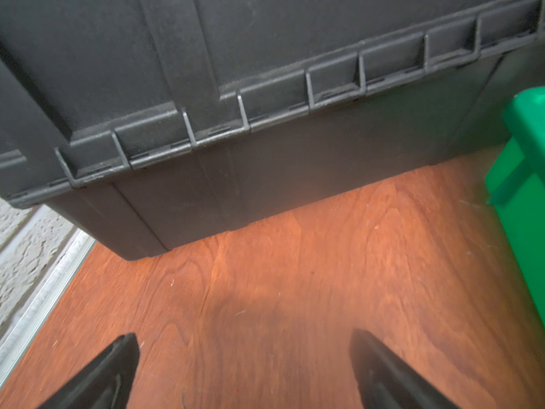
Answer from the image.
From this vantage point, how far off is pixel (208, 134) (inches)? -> 4.2
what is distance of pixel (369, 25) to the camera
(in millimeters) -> 110
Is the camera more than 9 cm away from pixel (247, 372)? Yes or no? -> Yes.
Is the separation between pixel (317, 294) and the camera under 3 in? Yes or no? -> No.
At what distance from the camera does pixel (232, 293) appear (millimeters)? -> 163
